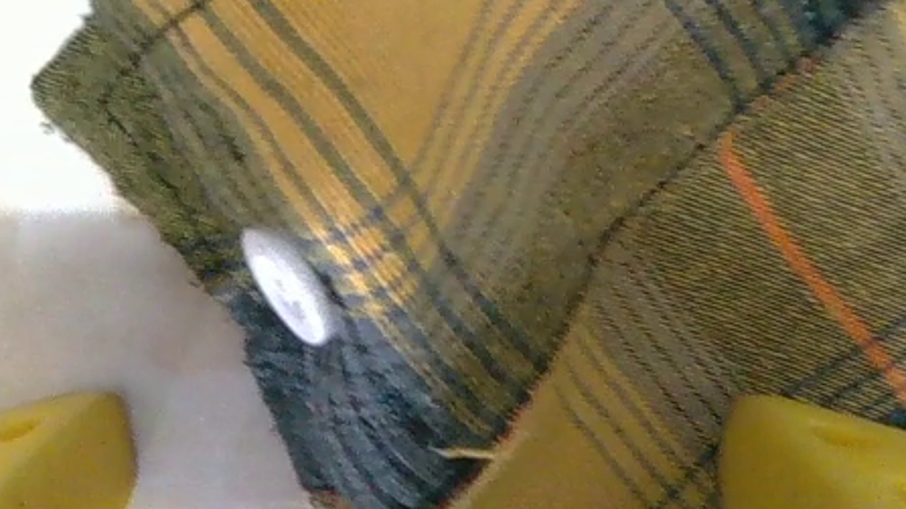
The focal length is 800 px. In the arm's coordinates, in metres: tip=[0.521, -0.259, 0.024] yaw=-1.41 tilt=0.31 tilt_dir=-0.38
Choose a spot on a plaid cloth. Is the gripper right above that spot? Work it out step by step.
Plaid cloth: at (623, 3)
Where the gripper would land: (425, 431)
Offset right in the picture ≈ 0.018 m
Offset up in the picture ≈ 0.050 m
Picture right, in the arm's axes = (cos(yaw), sin(yaw)) = (cos(-1.41), sin(-1.41)) = (0.160, -0.987)
Picture up, in the arm's axes = (-sin(yaw), cos(yaw)) = (0.987, 0.160)
Move = offset right × picture right + offset up × picture up = 0.018 × (0.160, -0.987) + 0.050 × (0.987, 0.160) = (0.052, -0.010) m
Target = tip + move = (0.521, -0.259) + (0.052, -0.010) = (0.573, -0.269) m
Length of the move = √(0.052² + (-0.010)²) = 0.053 m
Lined up (within 0.02 m)? 0.053 ≥ 0.02, so no
